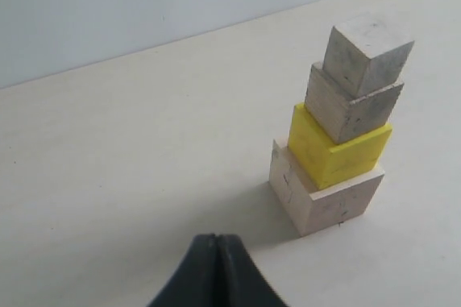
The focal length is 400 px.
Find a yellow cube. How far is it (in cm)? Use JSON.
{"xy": [331, 163], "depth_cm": 33.8}
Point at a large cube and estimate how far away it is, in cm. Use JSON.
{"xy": [345, 116], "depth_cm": 29.9}
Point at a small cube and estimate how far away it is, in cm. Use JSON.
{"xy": [367, 53], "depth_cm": 25.7}
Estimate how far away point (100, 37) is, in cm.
59.0
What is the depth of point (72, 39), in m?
0.576
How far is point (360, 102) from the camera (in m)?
0.290
